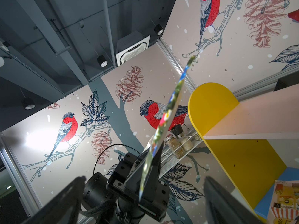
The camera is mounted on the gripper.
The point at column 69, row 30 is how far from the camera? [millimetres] approximately 2367 mm
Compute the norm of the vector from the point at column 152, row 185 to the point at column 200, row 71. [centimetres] approximately 70.3 cm
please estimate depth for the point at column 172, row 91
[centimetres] approximately 82.7 cm
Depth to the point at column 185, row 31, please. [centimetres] approximately 67.7 cm
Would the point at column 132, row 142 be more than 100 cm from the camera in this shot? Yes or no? no
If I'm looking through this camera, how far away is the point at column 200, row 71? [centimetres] approximately 74.2 cm
